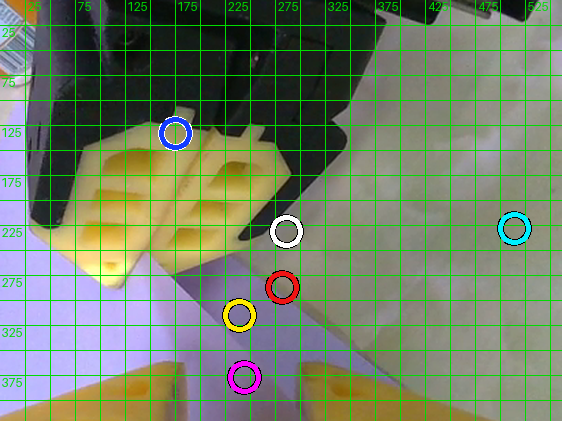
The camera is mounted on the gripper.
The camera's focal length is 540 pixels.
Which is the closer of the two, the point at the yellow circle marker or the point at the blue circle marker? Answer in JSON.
{"value": "point at the blue circle marker"}

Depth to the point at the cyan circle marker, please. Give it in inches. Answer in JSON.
{"value_in": 5.1}

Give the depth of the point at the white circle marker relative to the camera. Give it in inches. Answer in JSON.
{"value_in": 6.2}

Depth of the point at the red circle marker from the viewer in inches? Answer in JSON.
{"value_in": 6.0}

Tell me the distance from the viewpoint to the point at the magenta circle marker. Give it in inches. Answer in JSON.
{"value_in": 3.8}

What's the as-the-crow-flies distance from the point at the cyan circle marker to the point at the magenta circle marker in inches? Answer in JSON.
{"value_in": 2.9}

